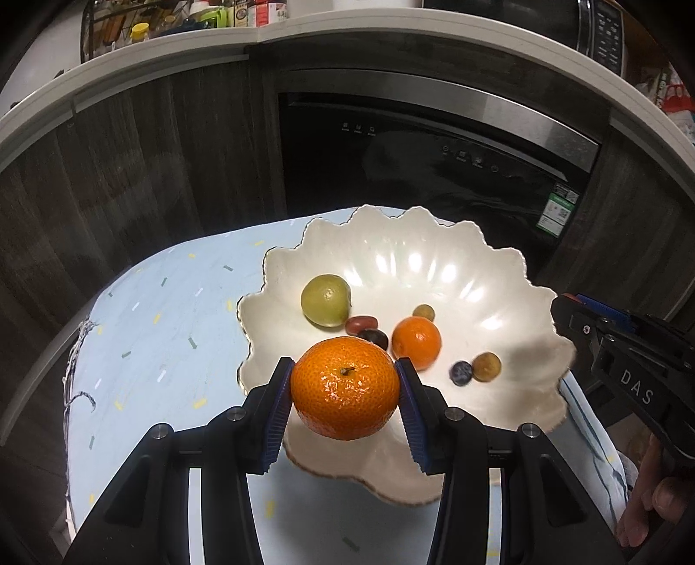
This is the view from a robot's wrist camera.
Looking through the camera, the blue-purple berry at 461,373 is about 20.7 centimeters away.
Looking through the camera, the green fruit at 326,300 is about 22.8 centimeters away.
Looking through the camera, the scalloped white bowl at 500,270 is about 25.1 centimeters away.
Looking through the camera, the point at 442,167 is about 37.7 centimeters away.
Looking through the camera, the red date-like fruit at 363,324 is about 23.8 centimeters away.
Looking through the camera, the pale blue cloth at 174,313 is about 26.6 centimeters away.
